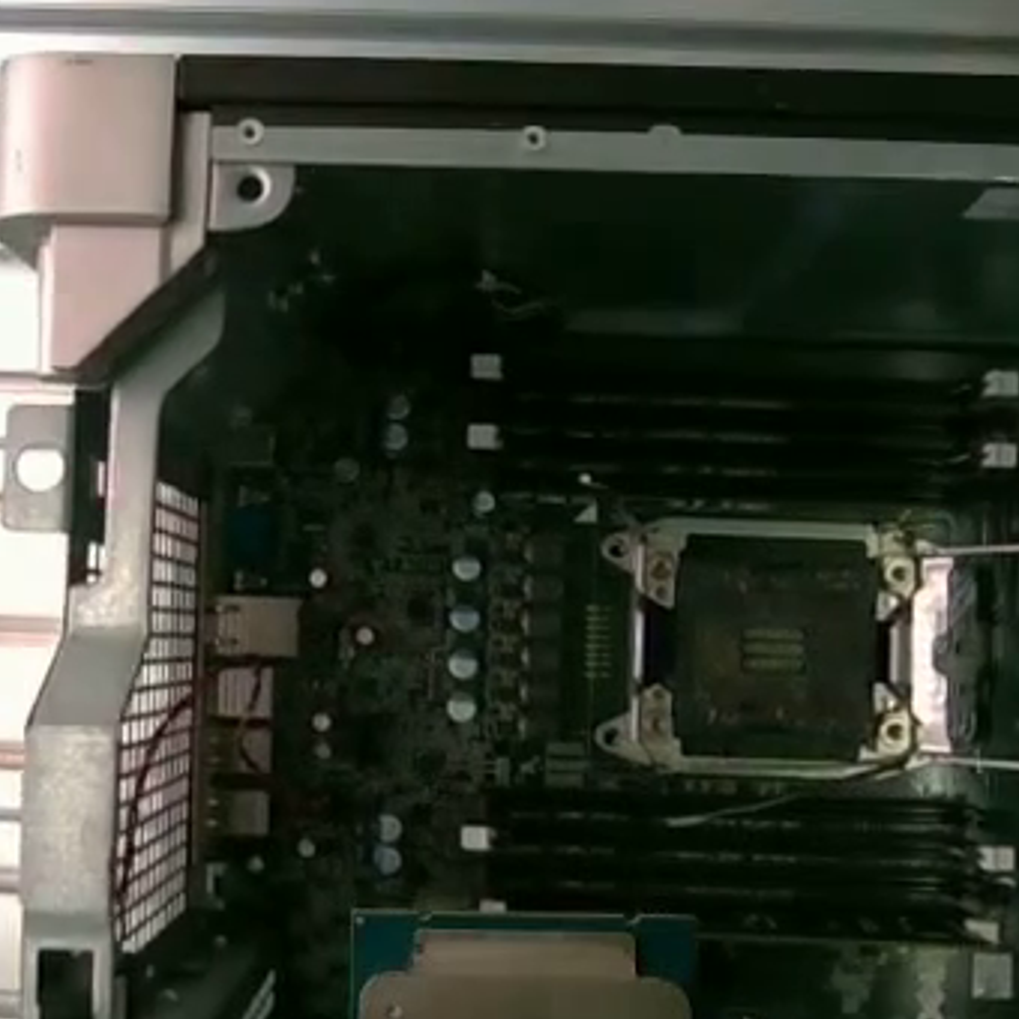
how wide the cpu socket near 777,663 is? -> 9.0 cm.
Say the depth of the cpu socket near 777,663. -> 35.3 cm.
